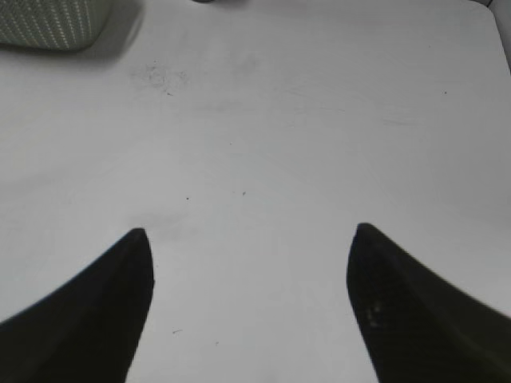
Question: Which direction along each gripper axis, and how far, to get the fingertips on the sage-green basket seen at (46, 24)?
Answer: 20.1cm to the left, 4.9cm up and 33.1cm forward

